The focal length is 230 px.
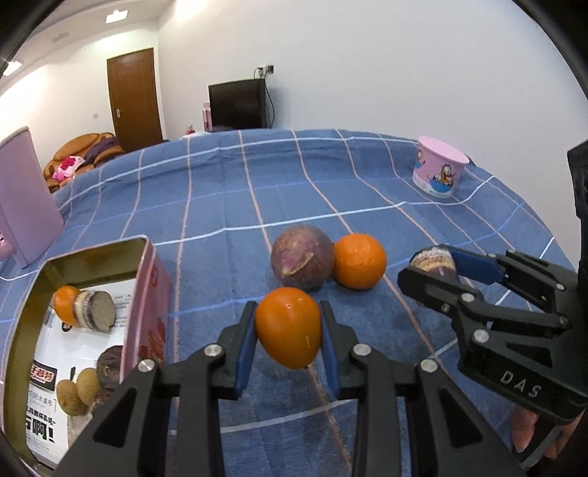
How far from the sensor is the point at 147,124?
301.4cm

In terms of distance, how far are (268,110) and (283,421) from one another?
1747mm

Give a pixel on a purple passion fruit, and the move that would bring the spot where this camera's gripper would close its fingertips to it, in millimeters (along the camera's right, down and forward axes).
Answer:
(302, 257), offset (10, -31, 16)

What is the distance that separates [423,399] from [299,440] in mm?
81

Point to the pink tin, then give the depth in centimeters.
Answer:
[149,294], 12.7 centimeters

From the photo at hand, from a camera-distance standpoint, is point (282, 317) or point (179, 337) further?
point (179, 337)

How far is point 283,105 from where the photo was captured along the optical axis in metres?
1.338

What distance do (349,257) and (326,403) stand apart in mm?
103

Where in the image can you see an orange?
(289, 327)

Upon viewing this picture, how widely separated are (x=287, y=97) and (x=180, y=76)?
2180mm

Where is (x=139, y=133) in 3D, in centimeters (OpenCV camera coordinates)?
(-267.7, -212.4, 298.6)

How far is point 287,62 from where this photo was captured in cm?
110.2

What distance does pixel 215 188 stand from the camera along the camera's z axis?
0.986 feet

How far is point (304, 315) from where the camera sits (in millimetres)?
97

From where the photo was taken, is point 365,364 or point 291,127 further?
point 291,127

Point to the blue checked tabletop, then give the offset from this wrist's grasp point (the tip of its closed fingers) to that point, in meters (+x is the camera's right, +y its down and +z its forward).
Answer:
(368, 176), offset (0.136, -0.161, 0.218)

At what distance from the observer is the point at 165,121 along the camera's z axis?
3160 millimetres

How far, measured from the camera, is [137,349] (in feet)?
0.307

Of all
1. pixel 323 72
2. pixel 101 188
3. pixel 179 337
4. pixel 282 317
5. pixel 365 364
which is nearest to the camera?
pixel 365 364

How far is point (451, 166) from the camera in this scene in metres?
0.273

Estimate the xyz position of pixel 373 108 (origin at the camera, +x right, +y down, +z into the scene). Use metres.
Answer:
(0.437, -0.729, 0.922)
